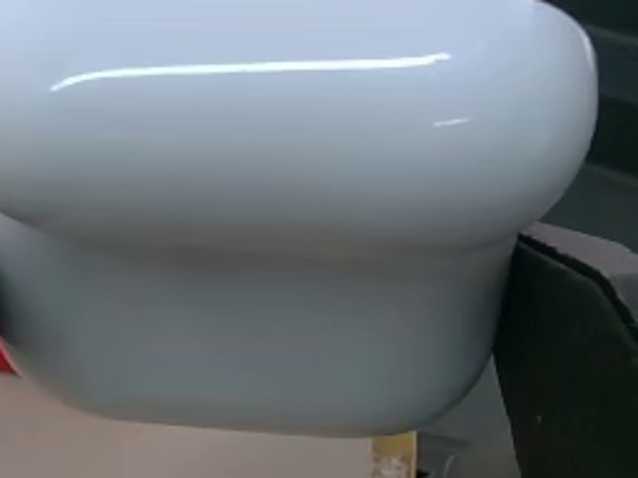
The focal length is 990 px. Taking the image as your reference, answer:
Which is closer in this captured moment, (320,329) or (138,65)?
(138,65)

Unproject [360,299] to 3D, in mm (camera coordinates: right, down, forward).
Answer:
(3, 5, 91)

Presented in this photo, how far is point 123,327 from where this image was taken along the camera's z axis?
89 mm

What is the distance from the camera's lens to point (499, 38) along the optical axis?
0.075 metres

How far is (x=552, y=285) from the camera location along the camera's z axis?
0.089m

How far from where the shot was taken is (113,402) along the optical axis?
95mm

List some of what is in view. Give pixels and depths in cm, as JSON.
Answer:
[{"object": "case", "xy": [255, 200], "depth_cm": 7.4}]

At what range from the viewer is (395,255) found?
0.083 m

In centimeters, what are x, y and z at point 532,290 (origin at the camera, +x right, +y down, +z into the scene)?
(1.9, 0.4, 9.3)

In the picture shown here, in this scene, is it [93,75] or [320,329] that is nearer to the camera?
[93,75]

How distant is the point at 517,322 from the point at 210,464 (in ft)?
0.440

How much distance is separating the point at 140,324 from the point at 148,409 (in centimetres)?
1.1

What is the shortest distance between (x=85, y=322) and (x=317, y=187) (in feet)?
0.095

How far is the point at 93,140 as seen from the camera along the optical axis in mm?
70

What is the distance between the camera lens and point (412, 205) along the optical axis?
75 millimetres

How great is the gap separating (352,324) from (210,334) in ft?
0.043

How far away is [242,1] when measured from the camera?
0.074m
